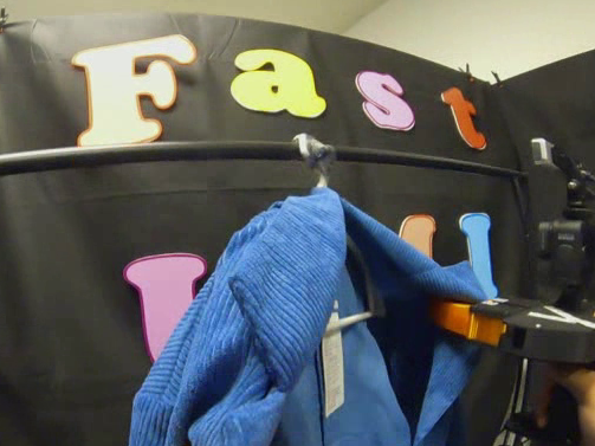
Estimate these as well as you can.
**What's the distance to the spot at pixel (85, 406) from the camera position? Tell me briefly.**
About 47.8 centimetres.

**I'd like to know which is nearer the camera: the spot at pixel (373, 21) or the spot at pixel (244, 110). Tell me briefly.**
The spot at pixel (244, 110), by the look of it.

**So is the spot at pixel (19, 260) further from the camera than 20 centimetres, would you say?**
yes

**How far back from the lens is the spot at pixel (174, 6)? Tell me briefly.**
Looks like 156.1 centimetres.

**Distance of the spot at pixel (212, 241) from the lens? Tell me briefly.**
64.4 centimetres.

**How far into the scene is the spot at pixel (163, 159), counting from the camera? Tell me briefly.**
About 26.0 centimetres from the camera.

